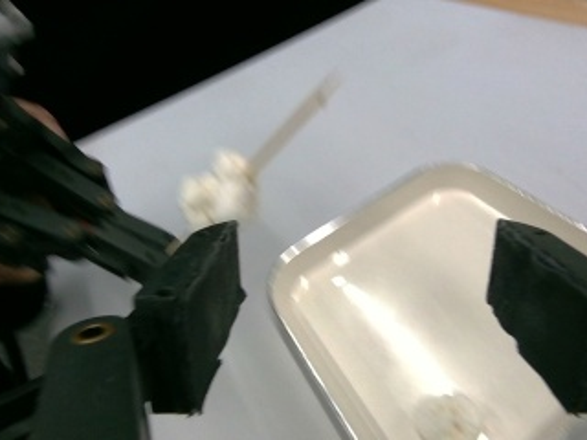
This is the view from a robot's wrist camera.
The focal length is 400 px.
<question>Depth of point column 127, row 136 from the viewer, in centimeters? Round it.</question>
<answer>46 centimeters.</answer>
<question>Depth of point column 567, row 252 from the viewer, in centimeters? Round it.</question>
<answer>8 centimeters.</answer>
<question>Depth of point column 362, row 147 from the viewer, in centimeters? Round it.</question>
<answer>32 centimeters.</answer>
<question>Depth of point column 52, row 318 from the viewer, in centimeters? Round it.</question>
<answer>29 centimeters.</answer>
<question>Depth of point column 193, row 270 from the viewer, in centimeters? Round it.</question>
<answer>8 centimeters.</answer>
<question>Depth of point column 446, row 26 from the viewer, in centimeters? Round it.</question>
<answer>42 centimeters.</answer>
